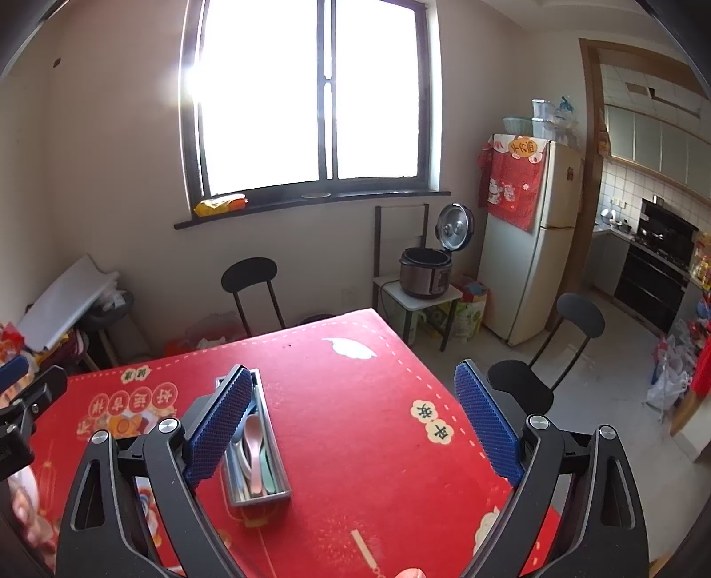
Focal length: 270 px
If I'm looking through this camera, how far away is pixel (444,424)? 450 mm
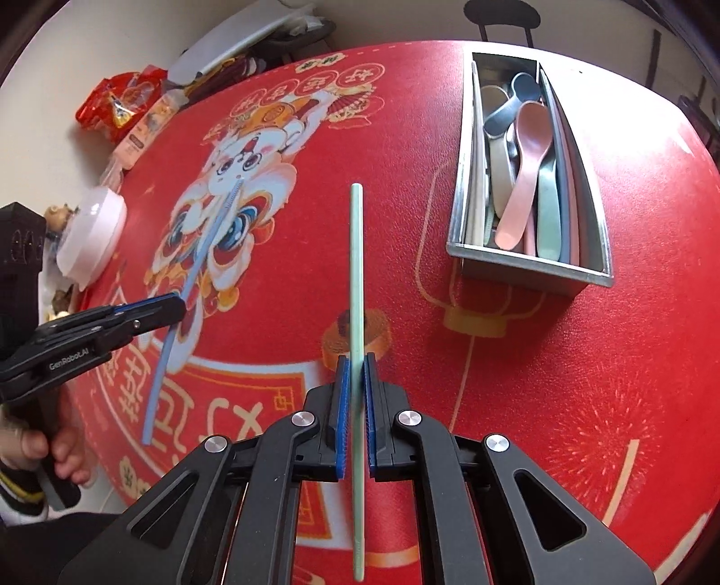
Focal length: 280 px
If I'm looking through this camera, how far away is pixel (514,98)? 165 mm
